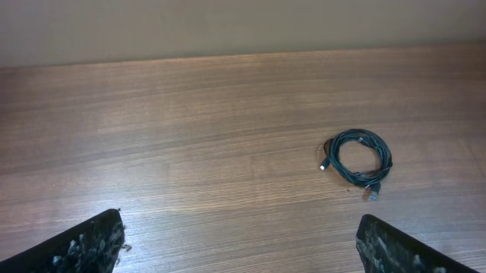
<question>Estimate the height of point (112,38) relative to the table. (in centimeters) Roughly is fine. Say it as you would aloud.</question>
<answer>six centimetres</answer>
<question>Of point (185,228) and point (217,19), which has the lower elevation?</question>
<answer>point (185,228)</answer>
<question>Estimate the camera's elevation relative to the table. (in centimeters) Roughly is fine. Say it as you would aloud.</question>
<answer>forty-six centimetres</answer>
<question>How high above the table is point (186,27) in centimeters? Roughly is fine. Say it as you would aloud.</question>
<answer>eight centimetres</answer>
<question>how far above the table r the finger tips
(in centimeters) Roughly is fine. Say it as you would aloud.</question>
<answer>thirty-six centimetres</answer>
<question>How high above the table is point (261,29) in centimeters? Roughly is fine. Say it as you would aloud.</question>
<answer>six centimetres</answer>
